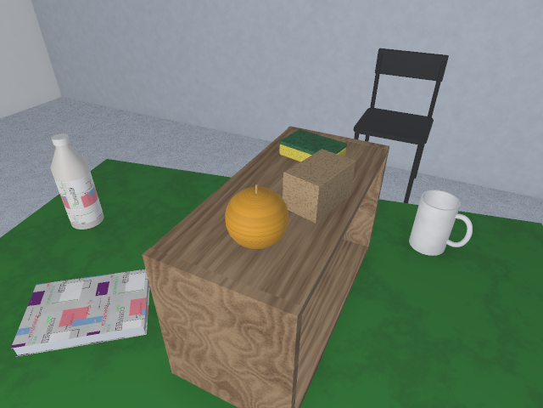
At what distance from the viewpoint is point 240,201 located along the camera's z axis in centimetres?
40.2

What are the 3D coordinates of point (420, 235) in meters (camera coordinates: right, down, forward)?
(0.300, 0.062, 0.758)

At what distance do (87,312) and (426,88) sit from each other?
8.111 feet

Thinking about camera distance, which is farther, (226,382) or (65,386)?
(65,386)

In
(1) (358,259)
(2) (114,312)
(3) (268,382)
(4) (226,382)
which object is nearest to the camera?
(3) (268,382)

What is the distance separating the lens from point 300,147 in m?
0.59

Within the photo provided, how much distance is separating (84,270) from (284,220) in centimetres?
50.6

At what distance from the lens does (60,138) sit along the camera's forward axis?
735 millimetres

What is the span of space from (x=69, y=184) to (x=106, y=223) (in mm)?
126

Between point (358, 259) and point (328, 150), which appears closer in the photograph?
point (328, 150)

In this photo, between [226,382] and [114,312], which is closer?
[226,382]

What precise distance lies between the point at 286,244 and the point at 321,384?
243mm

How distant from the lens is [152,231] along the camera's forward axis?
82.7 centimetres

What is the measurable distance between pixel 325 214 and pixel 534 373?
40.6 cm

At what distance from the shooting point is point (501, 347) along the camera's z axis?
0.59 meters

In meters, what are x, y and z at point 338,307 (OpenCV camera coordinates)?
(0.115, 0.176, 0.642)

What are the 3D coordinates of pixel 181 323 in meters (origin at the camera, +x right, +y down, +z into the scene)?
(-0.112, 0.147, 0.464)

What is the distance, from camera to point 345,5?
8.000 ft

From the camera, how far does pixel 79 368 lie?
1.840 ft

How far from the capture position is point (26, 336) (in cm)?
58.2

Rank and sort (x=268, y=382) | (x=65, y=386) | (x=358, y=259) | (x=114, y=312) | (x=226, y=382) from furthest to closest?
(x=358, y=259) → (x=114, y=312) → (x=65, y=386) → (x=226, y=382) → (x=268, y=382)

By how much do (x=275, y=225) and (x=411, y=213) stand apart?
0.59 m

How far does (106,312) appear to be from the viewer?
2.034ft
